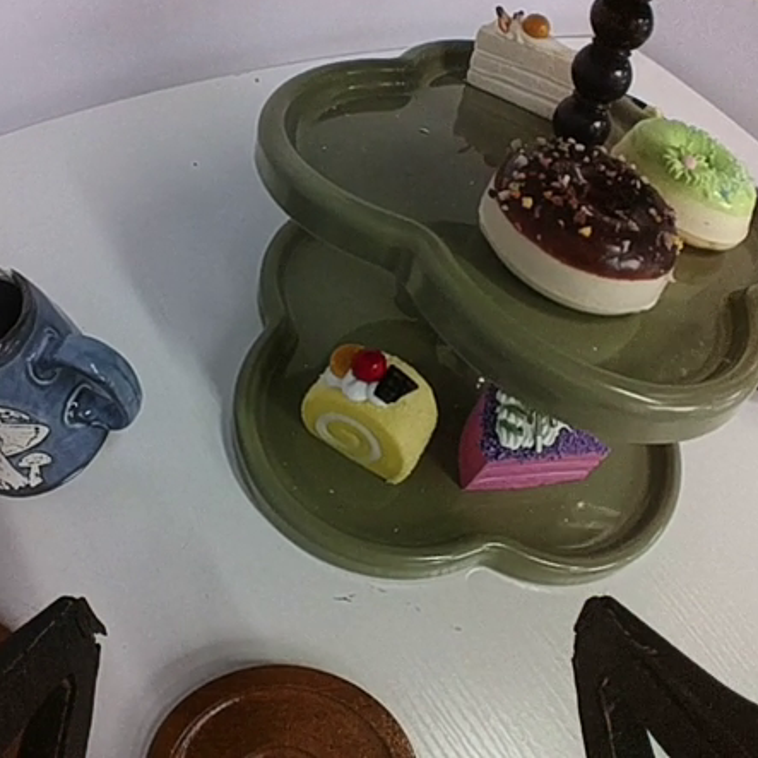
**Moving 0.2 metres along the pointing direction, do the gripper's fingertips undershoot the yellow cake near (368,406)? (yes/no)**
no

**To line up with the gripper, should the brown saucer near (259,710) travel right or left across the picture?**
right

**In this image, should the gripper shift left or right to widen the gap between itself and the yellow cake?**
left

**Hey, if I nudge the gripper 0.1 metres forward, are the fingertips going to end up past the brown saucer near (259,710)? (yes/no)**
yes

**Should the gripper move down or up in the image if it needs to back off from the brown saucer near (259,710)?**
up

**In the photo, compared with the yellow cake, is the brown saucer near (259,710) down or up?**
down

